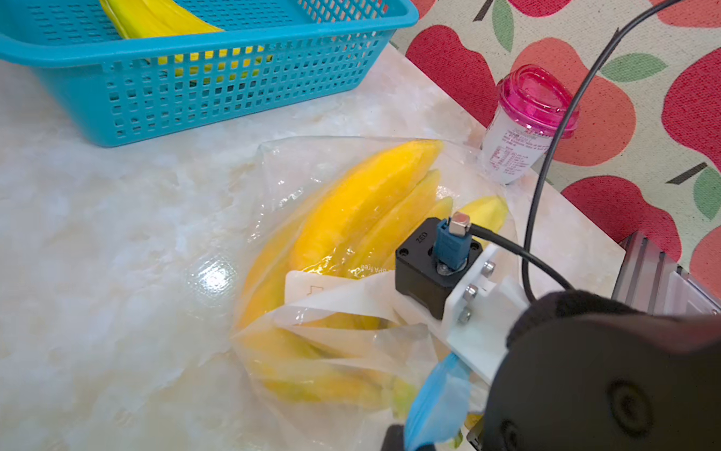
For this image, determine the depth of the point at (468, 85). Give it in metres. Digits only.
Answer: 0.566
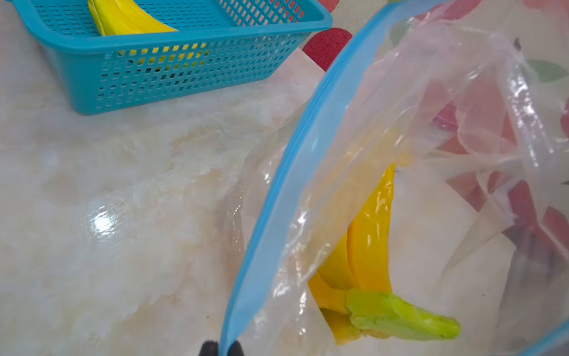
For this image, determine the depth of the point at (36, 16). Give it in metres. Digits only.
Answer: 0.193
